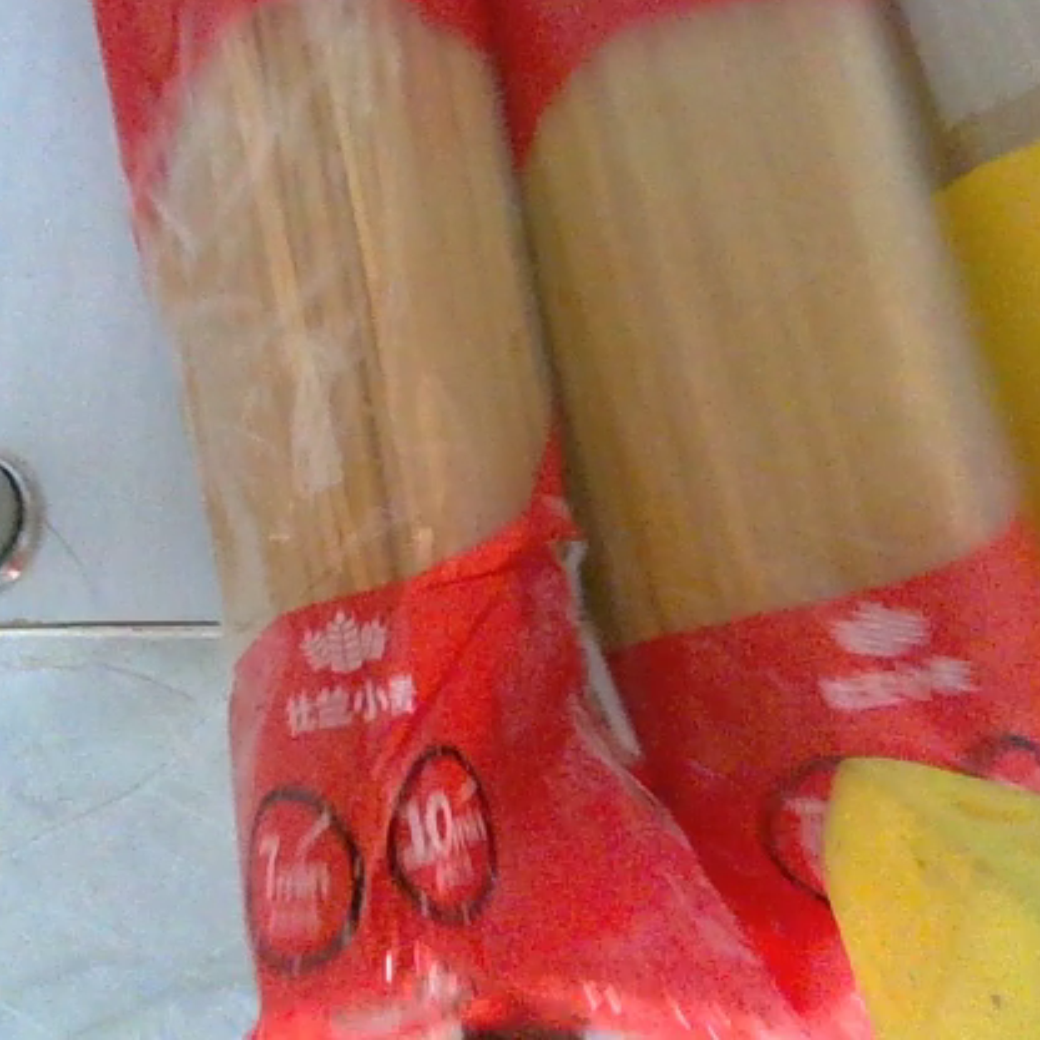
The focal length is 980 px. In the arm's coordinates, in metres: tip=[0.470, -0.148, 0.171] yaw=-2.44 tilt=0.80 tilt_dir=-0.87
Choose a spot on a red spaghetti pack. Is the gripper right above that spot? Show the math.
Red spaghetti pack: at (457, 864)
Spot straight below the gripper: (403, 811)
Offset right in the image ≈ 0.006 m
Offset up in the image ≈ -0.007 m
Image right, in the arm's axes = (cos(yaw), sin(yaw)) = (cos(-2.44), sin(-2.44)) = (-0.764, -0.645)
Image up, in the arm's axes = (-sin(yaw), cos(yaw)) = (0.645, -0.764)
Move = offset right * image right + offset up * image up = 0.006 * (-0.764, -0.645) + (-0.007) * (0.645, -0.764) = (-0.009, 0.001) m
Target = tip + move = (0.470, -0.148) + (-0.009, 0.001) = (0.461, -0.147) m
Distance to move = sqrt((-0.009)^2 + 0.001^2) = 0.009 m
Lined up (within 0.02 m)? 0.009 < 0.02, so yes
